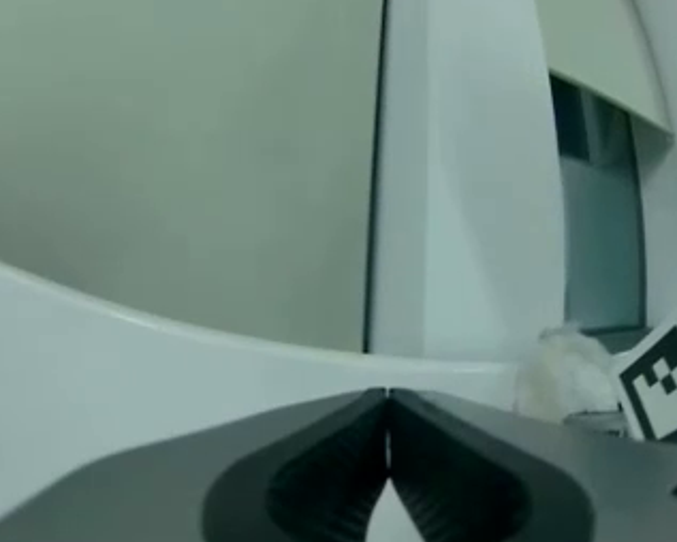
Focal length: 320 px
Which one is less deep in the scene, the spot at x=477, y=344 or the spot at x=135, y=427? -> the spot at x=135, y=427
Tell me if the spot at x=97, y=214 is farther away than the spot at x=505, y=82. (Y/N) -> Y
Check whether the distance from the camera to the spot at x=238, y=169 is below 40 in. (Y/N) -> Y
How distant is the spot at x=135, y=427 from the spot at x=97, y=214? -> 12.0 in
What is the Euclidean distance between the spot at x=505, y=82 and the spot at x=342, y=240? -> 12.0 in
